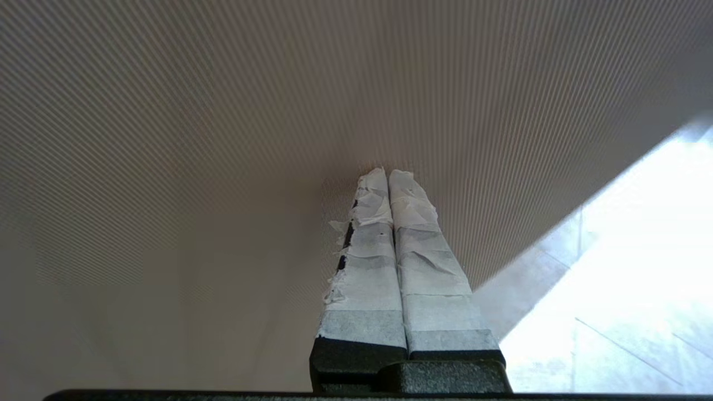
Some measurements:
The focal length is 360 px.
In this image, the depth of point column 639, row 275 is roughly 4.4 ft.
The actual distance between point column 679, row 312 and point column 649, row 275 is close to 0.5 ft.
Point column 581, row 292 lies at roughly 3.8 ft from the camera.
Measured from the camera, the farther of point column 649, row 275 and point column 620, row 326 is point column 649, row 275.
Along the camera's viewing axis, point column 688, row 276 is 4.7 ft out.
